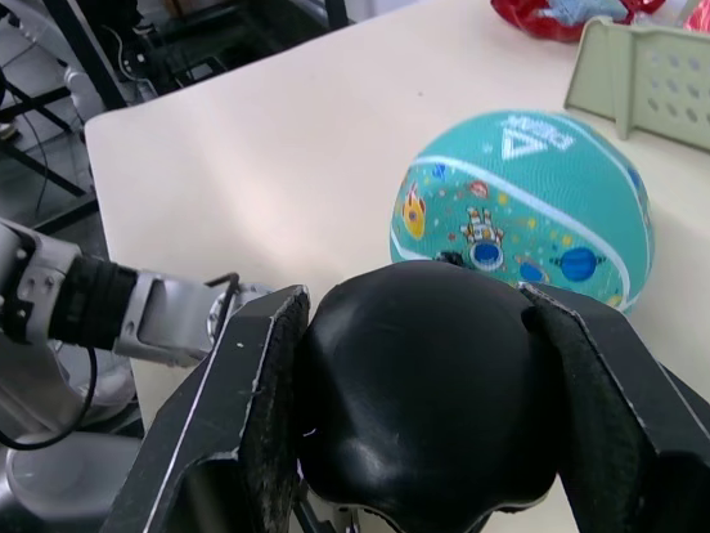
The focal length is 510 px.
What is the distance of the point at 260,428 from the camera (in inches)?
2.52

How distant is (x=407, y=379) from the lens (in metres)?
0.074

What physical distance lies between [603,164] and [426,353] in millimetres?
255

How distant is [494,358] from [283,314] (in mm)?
34

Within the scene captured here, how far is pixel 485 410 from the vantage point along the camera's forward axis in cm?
7.2

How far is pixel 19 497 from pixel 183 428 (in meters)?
0.482

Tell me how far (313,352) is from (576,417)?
4.2cm

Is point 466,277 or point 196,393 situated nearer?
point 196,393

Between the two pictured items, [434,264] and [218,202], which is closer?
[434,264]

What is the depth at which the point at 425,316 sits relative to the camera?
8.1cm

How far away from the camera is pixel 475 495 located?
0.068 meters

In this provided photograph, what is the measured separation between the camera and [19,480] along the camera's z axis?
43.1 cm

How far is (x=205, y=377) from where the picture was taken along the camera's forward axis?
0.219 feet

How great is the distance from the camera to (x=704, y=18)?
0.489 metres

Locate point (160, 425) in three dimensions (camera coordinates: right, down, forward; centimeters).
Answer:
(-2.4, 2.0, 6.2)

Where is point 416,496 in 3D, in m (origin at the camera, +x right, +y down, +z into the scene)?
(0.008, 0.031, 0.067)

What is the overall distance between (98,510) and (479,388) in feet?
1.660

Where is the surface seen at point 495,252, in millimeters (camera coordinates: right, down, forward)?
(80, -8, 284)

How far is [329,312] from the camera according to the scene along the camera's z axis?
3.45 inches

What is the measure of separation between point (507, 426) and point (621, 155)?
28.9 centimetres

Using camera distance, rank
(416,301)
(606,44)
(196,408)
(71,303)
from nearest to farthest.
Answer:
(196,408) < (416,301) < (71,303) < (606,44)

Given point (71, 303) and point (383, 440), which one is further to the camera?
point (71, 303)

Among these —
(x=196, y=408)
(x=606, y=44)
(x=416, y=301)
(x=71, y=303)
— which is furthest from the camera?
(x=606, y=44)
